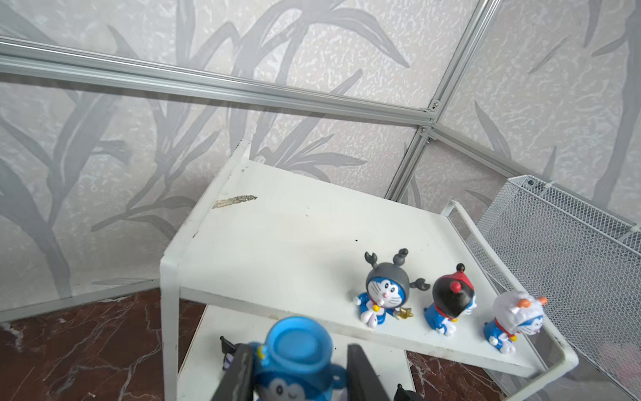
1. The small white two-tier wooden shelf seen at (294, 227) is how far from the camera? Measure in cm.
About 25.6 cm from the camera.
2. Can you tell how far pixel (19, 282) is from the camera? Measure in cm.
About 40.3 cm.
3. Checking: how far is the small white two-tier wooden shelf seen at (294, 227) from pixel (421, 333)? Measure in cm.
approx 13.4 cm
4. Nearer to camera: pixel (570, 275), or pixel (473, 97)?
Pixel (570, 275) is closest.
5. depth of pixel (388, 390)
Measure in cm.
I'd say 33.6 cm.
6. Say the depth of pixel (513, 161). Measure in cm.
Close to 60.6 cm.
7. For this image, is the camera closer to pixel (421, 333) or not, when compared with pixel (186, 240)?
no
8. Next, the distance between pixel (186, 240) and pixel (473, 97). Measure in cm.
Around 72.6 cm, point to point.
